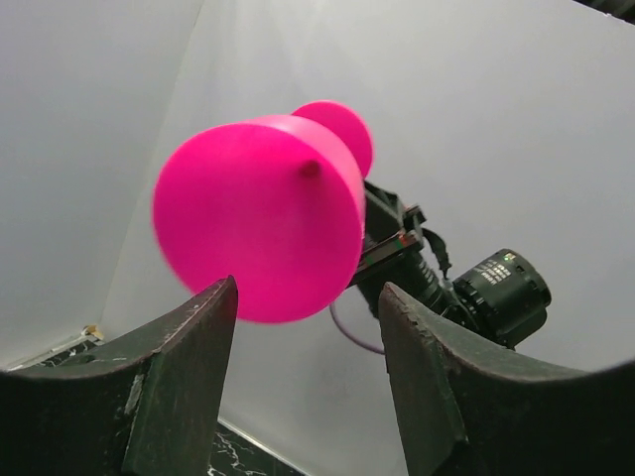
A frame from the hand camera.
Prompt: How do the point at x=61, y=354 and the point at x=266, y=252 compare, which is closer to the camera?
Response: The point at x=266, y=252, it seems.

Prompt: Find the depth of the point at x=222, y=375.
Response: 13.0 cm from the camera.

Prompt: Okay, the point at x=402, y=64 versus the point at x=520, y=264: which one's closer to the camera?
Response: That's the point at x=520, y=264.

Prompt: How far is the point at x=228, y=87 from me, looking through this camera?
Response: 75.1 cm or so.

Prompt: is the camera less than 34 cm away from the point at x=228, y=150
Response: Yes.

